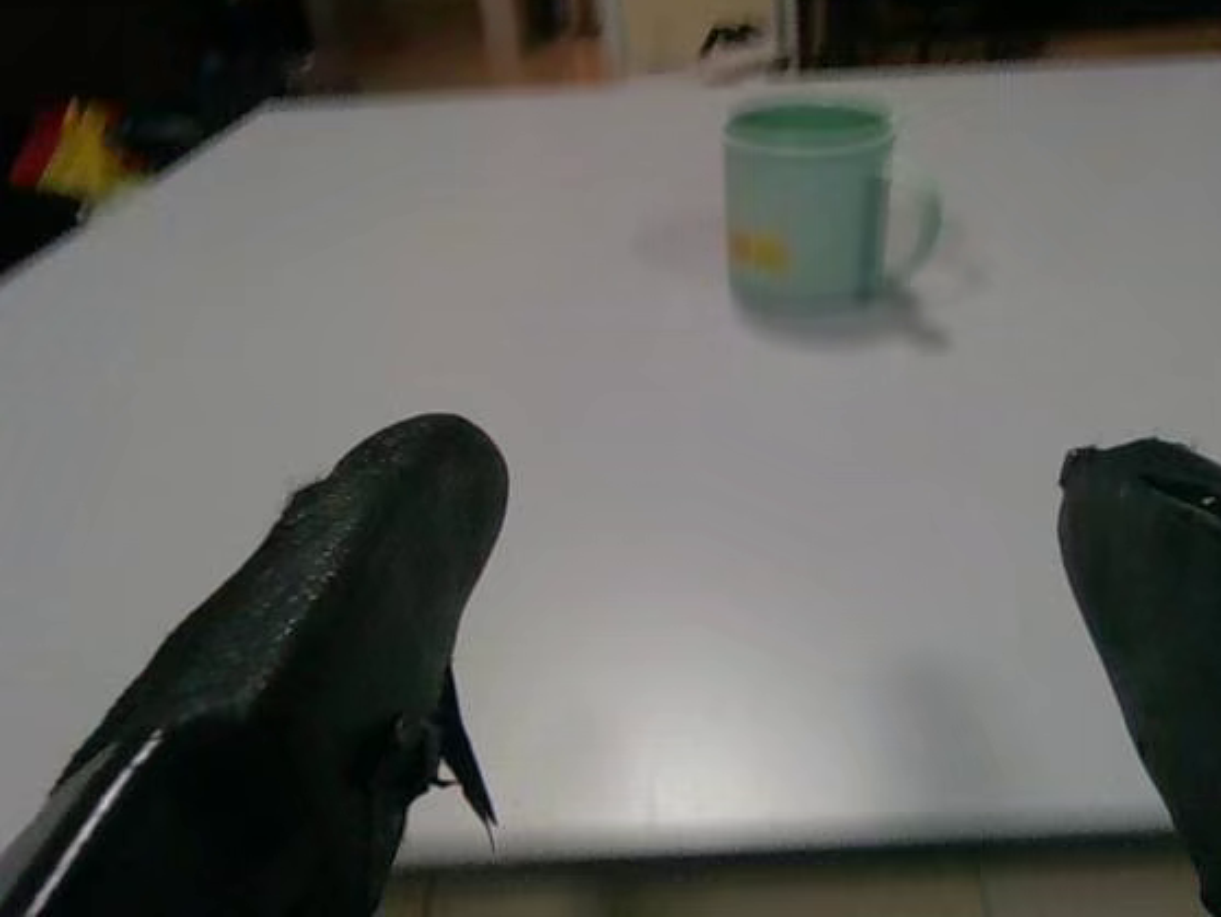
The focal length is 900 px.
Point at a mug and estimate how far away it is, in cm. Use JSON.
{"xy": [804, 160], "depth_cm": 36.5}
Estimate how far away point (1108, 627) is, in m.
0.091
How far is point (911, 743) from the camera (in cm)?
22.4
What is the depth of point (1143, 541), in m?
0.084
